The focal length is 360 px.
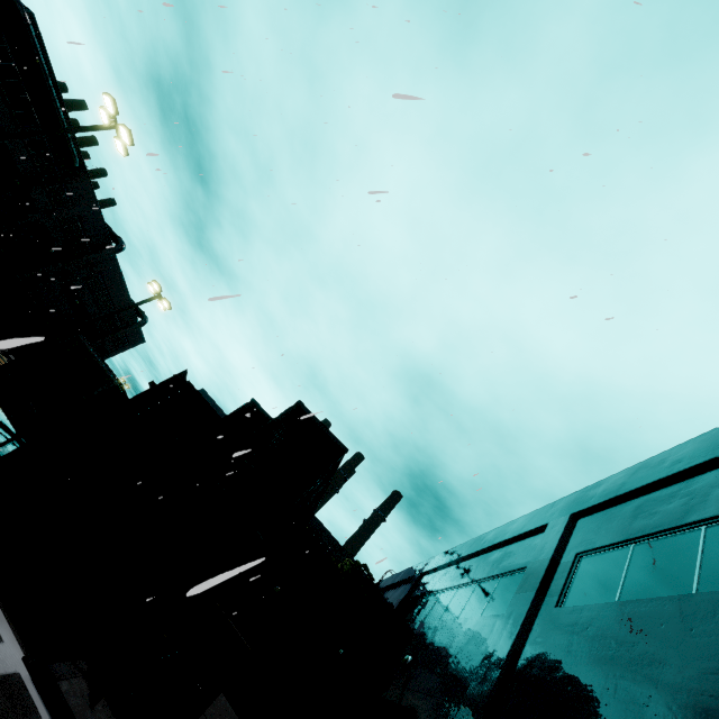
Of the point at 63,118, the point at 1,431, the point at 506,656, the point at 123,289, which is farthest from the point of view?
the point at 123,289

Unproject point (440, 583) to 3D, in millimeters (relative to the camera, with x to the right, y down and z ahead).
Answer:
(3416, 9400, 15078)

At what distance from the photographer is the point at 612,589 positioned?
689cm

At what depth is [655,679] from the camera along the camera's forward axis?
15.8 feet

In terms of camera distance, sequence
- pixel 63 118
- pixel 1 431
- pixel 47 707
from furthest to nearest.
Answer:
1. pixel 63 118
2. pixel 1 431
3. pixel 47 707

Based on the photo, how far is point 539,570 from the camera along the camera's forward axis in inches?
349

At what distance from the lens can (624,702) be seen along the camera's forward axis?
4922mm

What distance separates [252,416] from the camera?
1712cm

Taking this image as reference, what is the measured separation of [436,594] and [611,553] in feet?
30.9

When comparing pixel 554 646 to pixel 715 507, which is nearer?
pixel 715 507

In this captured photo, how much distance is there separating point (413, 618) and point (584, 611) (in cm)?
1036

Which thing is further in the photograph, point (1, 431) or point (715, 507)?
point (1, 431)

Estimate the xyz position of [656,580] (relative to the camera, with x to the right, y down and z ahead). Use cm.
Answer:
(512, 380, 620)

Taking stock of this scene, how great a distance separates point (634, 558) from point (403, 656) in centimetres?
926

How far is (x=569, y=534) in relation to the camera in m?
9.32

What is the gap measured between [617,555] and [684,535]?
1.50 metres

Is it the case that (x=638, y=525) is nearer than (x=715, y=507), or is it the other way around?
(x=715, y=507)

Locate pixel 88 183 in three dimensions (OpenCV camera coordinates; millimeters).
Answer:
(-29433, -19073, 39000)

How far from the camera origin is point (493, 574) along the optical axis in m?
11.5

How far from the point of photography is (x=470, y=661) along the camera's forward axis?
29.0 feet

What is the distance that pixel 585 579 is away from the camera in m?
7.77

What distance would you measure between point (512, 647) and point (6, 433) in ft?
68.4

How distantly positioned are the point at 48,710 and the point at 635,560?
423 inches
